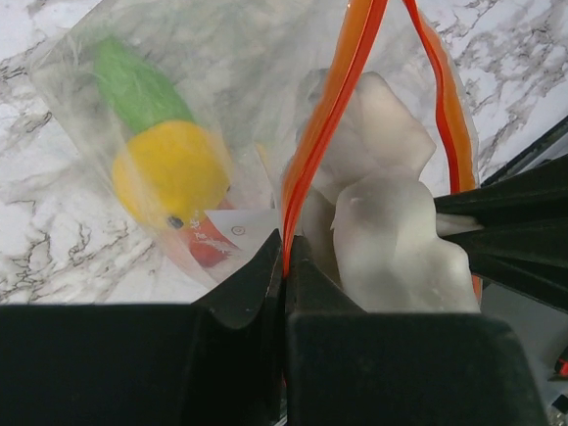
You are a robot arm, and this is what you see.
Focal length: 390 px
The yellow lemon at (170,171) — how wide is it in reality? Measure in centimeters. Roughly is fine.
The true width of the yellow lemon at (170,171) is 9 centimeters.
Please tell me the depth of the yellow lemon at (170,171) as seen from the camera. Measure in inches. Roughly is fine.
In this image, the depth of the yellow lemon at (170,171) is roughly 11 inches.
